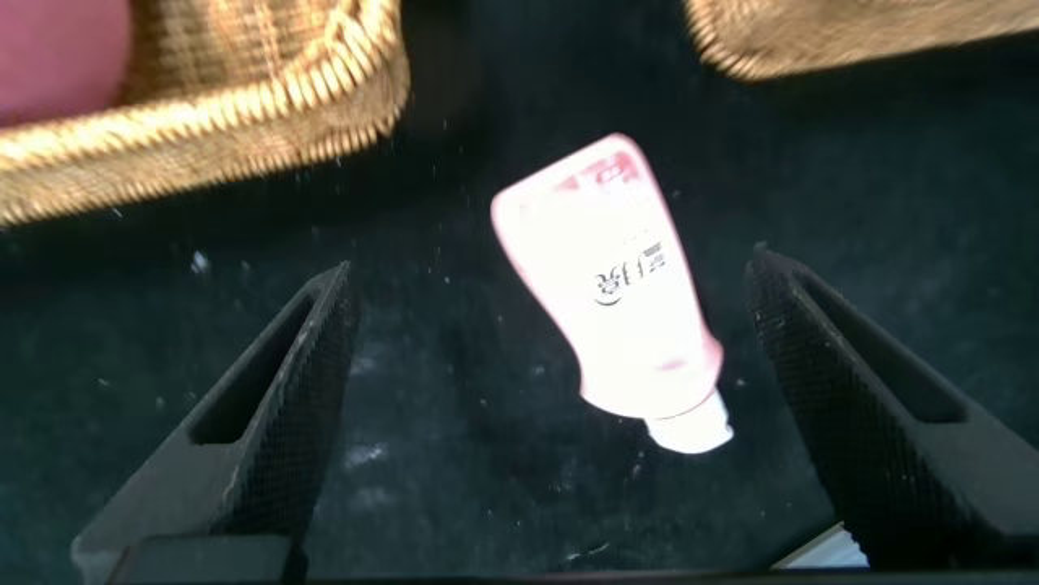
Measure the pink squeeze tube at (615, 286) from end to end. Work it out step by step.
Physical size: about 9.5 cm
Endpoints: (554, 164), (679, 414)
Apparent size = sqrt((679 - 554)^2 + (414 - 164)^2) = 280 px
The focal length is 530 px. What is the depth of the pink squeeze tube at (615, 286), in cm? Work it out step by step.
Distance from the camera = focal length * physical size / apparent size = 530 * 9.5 / 280 = 18.0 cm
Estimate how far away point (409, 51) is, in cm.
18.6
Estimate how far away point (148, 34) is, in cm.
16.6
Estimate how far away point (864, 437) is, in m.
0.080
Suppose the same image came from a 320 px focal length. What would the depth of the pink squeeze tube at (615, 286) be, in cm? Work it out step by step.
Distance from the camera = focal length * physical size / apparent size = 320 * 9.5 / 280 = 10.9 cm
